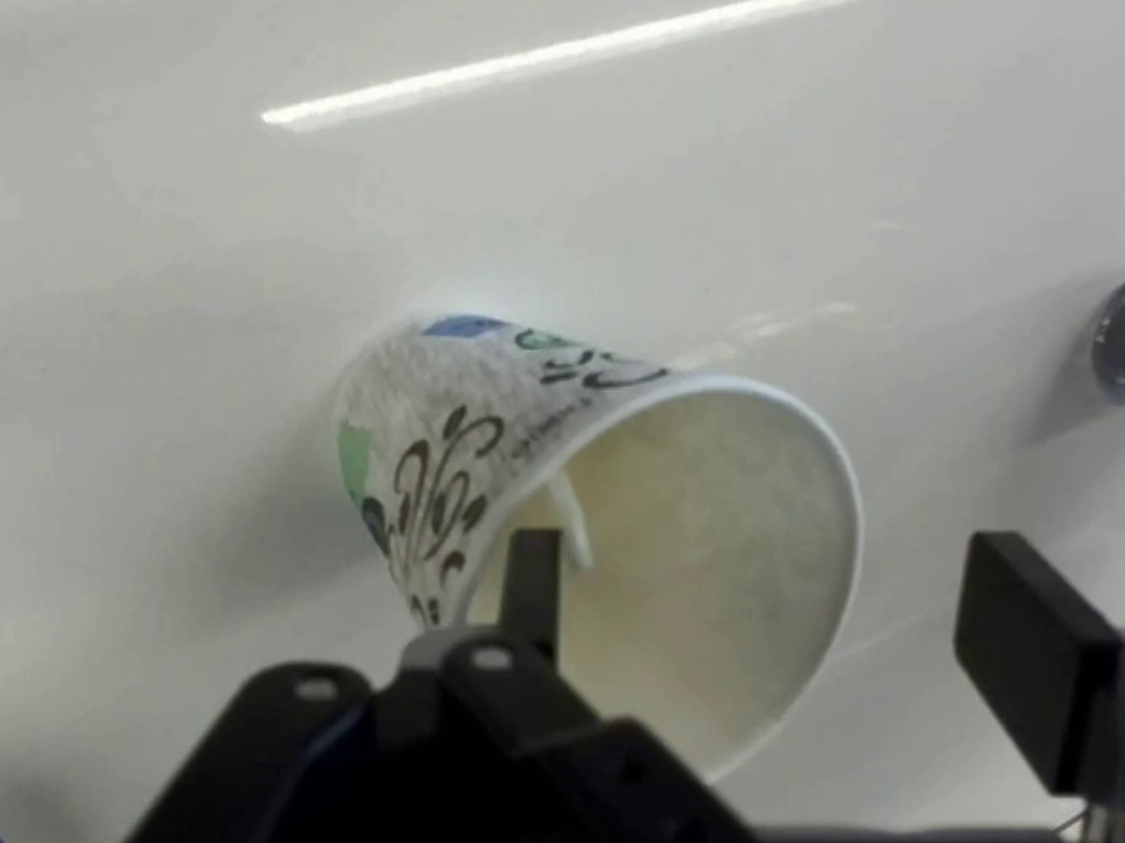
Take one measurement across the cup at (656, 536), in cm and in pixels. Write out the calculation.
Physical size ≈ 13.1 cm
Edge pixels: (345, 374), (836, 631)
Size in the image = √((836 - 345)² + (631 - 374)²) = 554 px
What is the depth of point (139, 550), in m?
0.262
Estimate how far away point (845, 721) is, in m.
0.421
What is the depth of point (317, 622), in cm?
29.3
